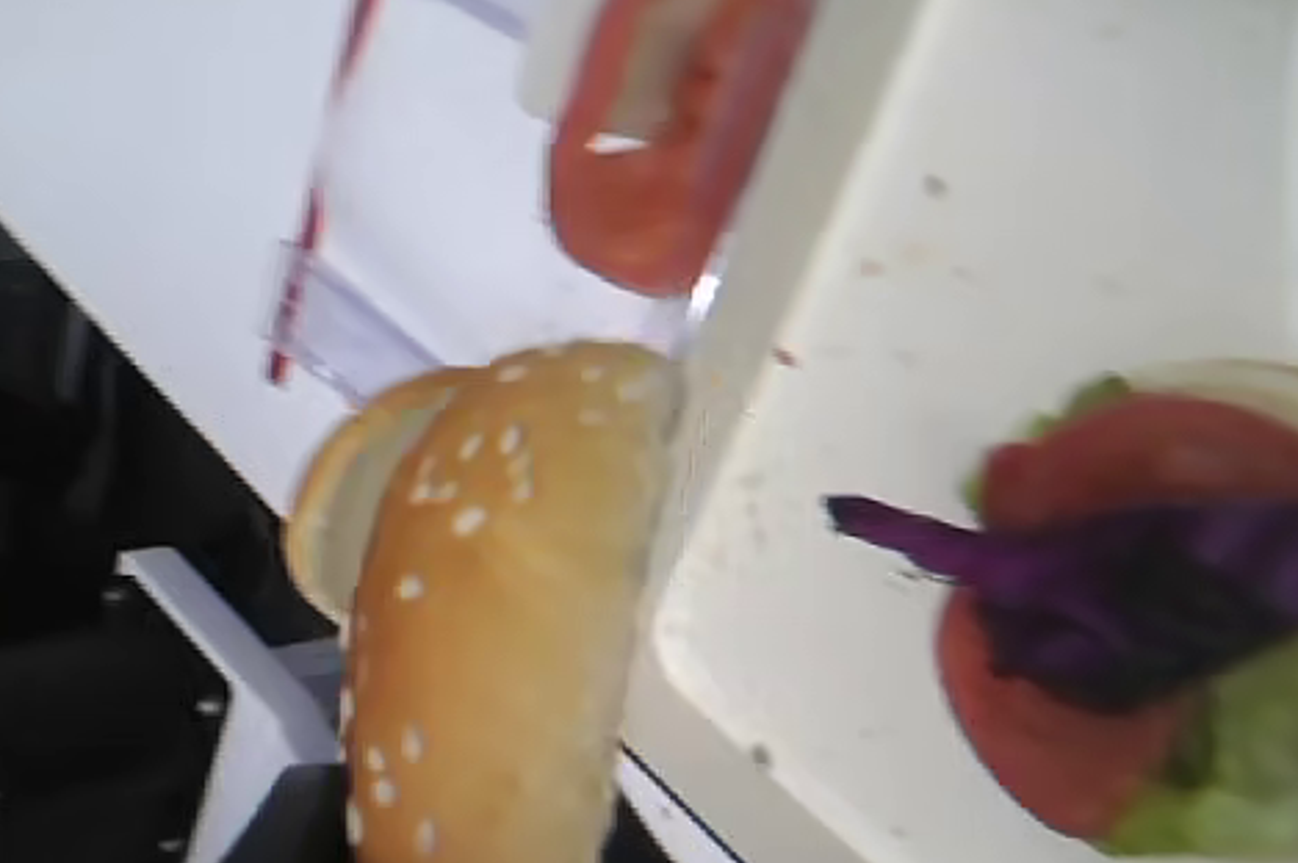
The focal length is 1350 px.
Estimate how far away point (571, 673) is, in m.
0.08
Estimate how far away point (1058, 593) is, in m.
0.25
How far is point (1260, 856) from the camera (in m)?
0.24
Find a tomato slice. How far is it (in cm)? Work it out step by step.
Pixel: (640, 211)
Edges: (581, 63), (765, 132)
Size in the image = sqrt((765 - 581)^2 + (132 - 63)^2) = 197 px
Real size: about 4.5 cm
Depth = focal length * real size / size in the image = 1350 * 4.5 / 197 = 30.8 cm
